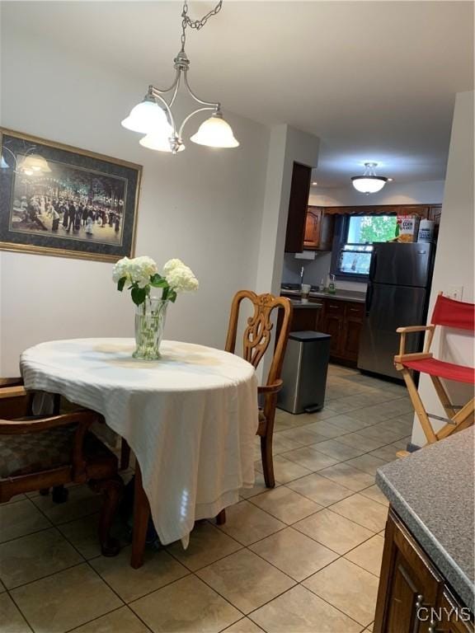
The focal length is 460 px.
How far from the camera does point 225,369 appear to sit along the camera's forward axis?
203cm

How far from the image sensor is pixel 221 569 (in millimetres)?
1827

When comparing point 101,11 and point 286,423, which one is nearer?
point 101,11

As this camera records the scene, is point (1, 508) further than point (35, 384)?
Yes

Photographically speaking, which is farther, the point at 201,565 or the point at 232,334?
the point at 232,334

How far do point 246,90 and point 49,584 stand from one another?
9.89 ft

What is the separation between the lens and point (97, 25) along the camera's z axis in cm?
243

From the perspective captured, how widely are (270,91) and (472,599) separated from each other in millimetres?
3139

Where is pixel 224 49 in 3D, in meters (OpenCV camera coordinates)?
(-0.07, -1.49, 2.55)

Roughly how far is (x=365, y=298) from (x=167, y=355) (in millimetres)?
4071

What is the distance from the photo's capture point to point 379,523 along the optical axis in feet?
7.46

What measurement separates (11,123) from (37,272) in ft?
2.85

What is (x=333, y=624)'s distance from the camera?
1583mm

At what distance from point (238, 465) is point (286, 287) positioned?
506 cm

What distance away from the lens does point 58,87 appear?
279 centimetres

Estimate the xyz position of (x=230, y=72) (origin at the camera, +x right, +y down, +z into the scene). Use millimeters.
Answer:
(-44, -1525, 2865)

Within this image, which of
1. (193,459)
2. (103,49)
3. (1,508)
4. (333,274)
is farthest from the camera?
(333,274)

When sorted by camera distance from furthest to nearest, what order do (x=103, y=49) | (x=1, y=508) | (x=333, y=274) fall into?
1. (x=333, y=274)
2. (x=103, y=49)
3. (x=1, y=508)

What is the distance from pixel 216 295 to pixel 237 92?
154 cm

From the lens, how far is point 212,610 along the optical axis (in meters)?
1.60

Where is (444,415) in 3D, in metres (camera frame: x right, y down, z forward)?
(1.39, 0.67, 3.08)

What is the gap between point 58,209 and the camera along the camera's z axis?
288cm

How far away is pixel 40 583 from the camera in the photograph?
166 centimetres
